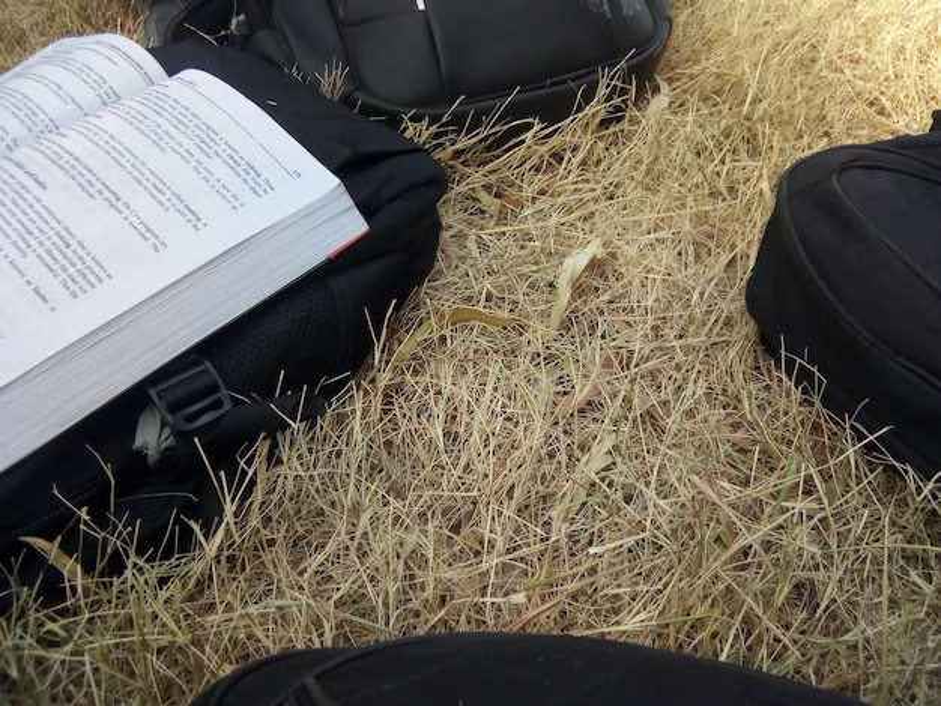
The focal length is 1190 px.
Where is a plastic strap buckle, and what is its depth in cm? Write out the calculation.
Pixel: (191, 397)
Edges: (155, 406), (224, 386)
Size in the image = √((224 − 155)² + (406 − 386)²) = 72 px
True size ≈ 3.4 cm
Depth = focal length × true size / size in the image = 1190 × 3.4 / 72 = 56.2 cm
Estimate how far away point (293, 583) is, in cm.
57.3
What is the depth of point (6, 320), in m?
0.53
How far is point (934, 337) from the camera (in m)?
0.56
